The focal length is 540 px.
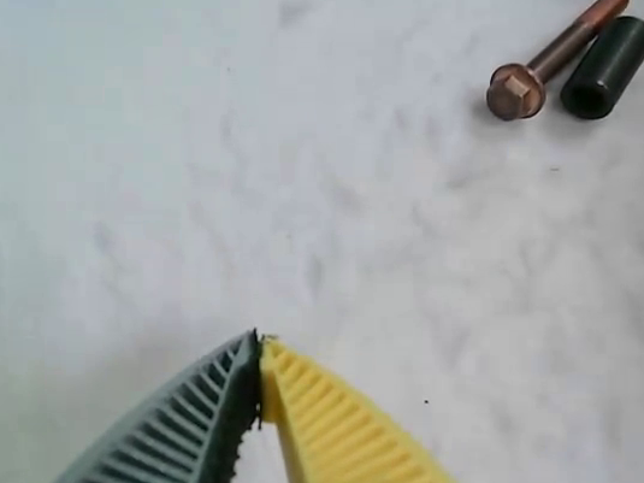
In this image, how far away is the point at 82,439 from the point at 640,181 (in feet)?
0.634

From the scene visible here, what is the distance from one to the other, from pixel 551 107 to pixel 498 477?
12.5cm

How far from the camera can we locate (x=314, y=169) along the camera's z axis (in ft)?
0.629

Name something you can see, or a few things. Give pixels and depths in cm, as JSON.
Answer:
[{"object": "loose bolt", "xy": [556, 54], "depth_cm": 19.3}, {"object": "bare black sleeve", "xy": [607, 51], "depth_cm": 18.6}]

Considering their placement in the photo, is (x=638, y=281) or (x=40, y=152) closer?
(x=638, y=281)

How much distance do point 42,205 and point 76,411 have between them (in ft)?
0.248

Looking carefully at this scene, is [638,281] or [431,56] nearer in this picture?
[638,281]

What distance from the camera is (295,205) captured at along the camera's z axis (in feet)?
0.610

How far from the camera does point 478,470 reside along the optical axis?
0.150 m

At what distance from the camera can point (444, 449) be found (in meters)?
0.152

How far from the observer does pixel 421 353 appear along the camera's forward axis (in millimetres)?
163

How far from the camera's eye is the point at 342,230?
0.594 feet

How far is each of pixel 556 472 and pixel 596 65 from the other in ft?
0.419

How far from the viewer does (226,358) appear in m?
0.119

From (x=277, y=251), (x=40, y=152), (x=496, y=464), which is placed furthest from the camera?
(x=40, y=152)

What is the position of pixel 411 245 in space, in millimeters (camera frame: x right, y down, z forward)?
(29, 1, 178)

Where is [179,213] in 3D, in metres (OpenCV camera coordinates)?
(-0.049, -0.010, 0.187)

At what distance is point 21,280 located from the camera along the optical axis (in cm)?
18.0
